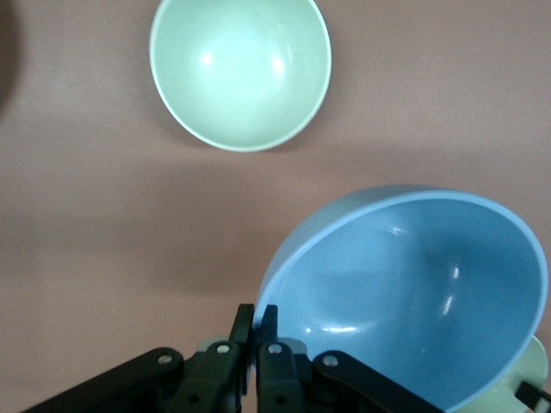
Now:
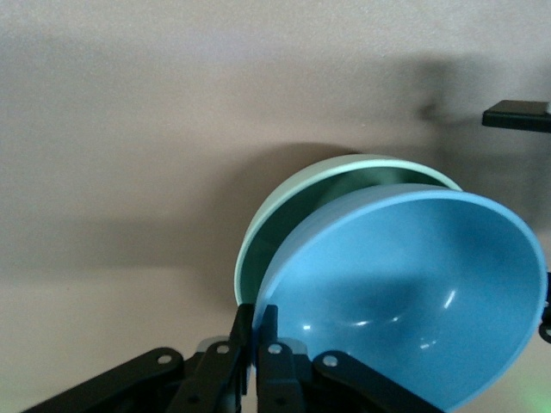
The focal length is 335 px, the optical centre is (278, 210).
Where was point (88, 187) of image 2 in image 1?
hidden
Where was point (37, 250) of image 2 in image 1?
hidden
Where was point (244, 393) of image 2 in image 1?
on the gripper
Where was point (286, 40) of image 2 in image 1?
hidden
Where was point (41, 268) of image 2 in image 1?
hidden
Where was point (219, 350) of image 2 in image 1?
on the gripper
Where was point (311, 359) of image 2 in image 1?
moved
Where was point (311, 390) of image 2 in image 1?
on the gripper
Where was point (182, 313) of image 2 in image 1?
hidden
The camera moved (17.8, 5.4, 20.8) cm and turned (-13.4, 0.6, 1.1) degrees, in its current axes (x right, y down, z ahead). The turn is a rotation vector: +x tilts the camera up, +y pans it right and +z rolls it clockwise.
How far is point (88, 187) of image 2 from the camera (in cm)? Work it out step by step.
Match in image 1: hidden, so can't triangulate
Depth ~ 19.4 cm
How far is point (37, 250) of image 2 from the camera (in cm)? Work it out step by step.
Match in image 1: hidden, so can't triangulate
Depth ~ 20.9 cm
